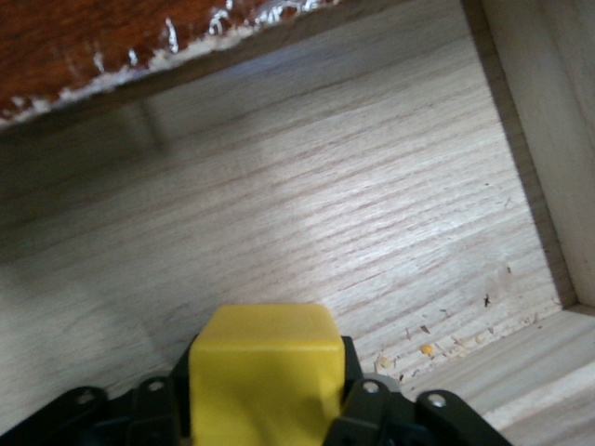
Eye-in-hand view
the yellow block at (x=264, y=371) depth (from camera): 0.112 metres
the pale wooden drawer floor at (x=353, y=224) camera range: 0.165 metres
the yellow block at (x=264, y=371) → the pale wooden drawer floor at (x=353, y=224) length: 0.079 metres
measured distance the spot at (x=40, y=186) to the spot at (x=257, y=63): 0.105 metres
Euclidean the spot at (x=305, y=312)–the spot at (x=426, y=272): 0.064 metres
camera depth of the spot at (x=40, y=186): 0.149 metres
camera-to-spot at (x=305, y=312) distance: 0.145 metres
the spot at (x=522, y=29) distance from the spot at (x=375, y=268): 0.120 metres
